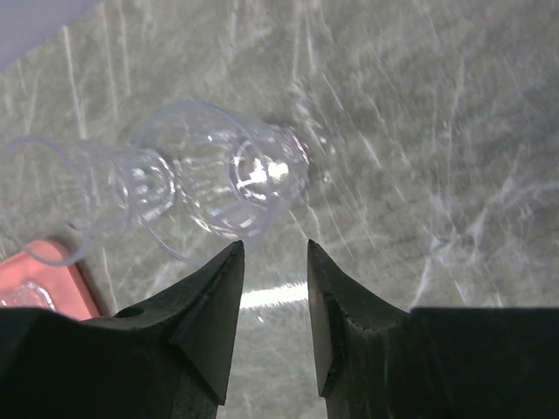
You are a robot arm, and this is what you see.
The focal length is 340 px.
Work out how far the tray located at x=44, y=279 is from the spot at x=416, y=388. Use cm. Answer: 43.8
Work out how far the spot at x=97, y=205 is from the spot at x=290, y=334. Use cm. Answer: 21.3
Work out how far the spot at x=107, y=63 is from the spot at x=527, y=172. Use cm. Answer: 31.4
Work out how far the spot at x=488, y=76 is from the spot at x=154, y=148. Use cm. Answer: 24.3
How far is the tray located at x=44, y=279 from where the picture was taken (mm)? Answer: 369
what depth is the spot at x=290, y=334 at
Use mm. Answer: 278
